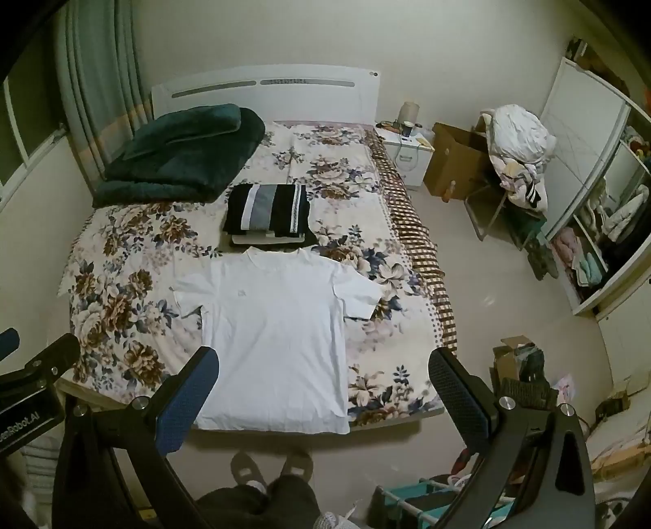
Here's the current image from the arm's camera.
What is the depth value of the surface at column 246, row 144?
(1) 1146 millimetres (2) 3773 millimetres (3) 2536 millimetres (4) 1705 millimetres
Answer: (1) 1146 millimetres
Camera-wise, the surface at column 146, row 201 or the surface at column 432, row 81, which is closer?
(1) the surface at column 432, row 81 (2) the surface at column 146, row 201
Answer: (2) the surface at column 146, row 201
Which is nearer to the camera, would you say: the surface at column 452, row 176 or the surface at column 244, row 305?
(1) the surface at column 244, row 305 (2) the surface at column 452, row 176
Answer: (1) the surface at column 244, row 305
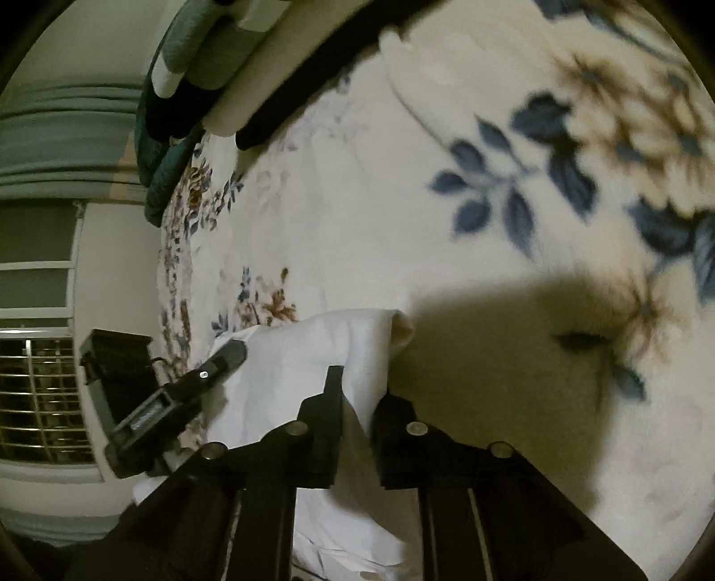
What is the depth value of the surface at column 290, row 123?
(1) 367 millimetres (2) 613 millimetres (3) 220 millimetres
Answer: (3) 220 millimetres
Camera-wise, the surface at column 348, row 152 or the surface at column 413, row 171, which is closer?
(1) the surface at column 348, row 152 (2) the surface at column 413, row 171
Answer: (2) the surface at column 413, row 171
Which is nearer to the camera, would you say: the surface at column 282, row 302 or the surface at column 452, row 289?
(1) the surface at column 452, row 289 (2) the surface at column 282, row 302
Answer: (1) the surface at column 452, row 289
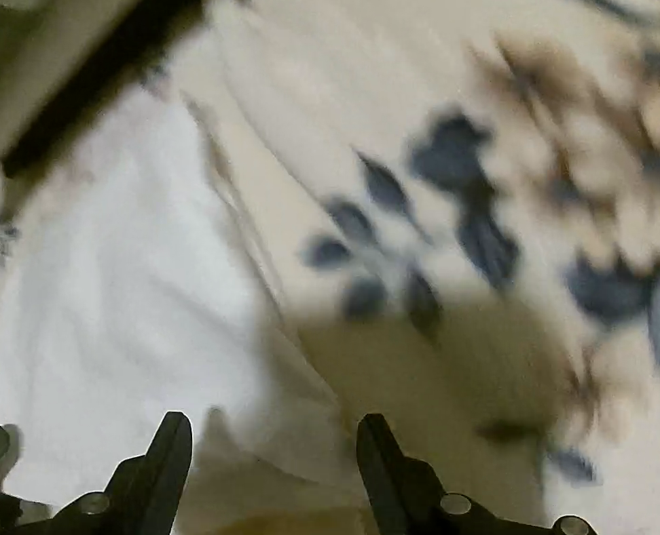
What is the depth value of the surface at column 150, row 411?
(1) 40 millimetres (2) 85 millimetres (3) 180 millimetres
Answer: (3) 180 millimetres
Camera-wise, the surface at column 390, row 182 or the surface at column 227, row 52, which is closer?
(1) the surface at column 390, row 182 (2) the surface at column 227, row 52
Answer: (1) the surface at column 390, row 182
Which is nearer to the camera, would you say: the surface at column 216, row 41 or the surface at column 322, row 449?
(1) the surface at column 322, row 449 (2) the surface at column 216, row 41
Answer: (1) the surface at column 322, row 449
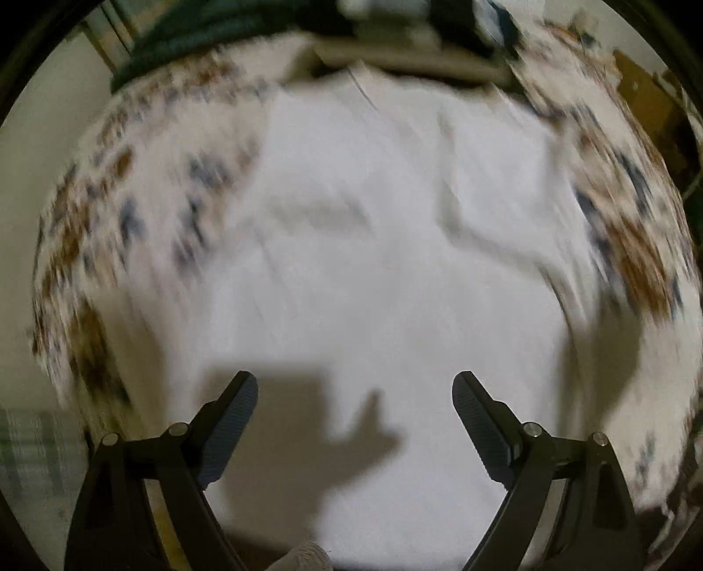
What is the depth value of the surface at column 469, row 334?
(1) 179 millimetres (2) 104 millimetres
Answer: (1) 179 millimetres
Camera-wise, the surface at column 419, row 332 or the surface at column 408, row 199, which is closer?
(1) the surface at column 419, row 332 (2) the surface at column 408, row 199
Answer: (1) the surface at column 419, row 332
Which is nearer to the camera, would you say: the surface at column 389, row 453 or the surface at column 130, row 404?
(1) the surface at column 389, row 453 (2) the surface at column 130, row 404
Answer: (1) the surface at column 389, row 453
